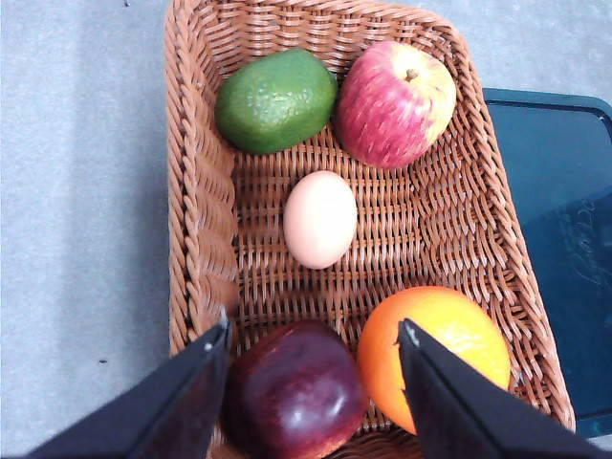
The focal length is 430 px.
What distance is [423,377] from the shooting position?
101mm

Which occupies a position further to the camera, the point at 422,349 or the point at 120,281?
the point at 120,281

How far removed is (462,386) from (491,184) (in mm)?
204

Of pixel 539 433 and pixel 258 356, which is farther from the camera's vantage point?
pixel 258 356

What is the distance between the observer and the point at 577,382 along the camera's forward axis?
30.3 cm

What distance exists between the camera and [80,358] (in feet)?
0.767

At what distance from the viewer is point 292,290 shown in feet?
0.868

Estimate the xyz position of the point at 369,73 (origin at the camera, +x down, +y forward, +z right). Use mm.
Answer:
(-91, 253, 30)

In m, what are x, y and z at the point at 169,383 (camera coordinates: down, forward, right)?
(0.032, 0.090, -0.031)

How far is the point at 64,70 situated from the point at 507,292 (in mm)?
311

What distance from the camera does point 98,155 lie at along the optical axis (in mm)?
273

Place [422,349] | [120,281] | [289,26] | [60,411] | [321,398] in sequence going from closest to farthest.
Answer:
[422,349] → [321,398] → [60,411] → [120,281] → [289,26]

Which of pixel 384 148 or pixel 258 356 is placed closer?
pixel 258 356

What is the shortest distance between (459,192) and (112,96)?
9.33 inches

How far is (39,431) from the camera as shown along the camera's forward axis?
0.218 metres

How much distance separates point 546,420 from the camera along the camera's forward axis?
77 mm

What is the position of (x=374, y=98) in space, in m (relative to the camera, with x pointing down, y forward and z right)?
(-0.076, 0.251, 0.032)

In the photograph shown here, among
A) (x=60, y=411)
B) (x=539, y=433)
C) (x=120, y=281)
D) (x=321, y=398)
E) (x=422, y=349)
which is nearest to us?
(x=539, y=433)

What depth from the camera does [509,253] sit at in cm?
25.5

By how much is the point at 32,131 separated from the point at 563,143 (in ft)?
1.326

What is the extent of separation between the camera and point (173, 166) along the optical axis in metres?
0.217

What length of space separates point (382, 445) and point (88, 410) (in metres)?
0.158

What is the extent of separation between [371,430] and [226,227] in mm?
146
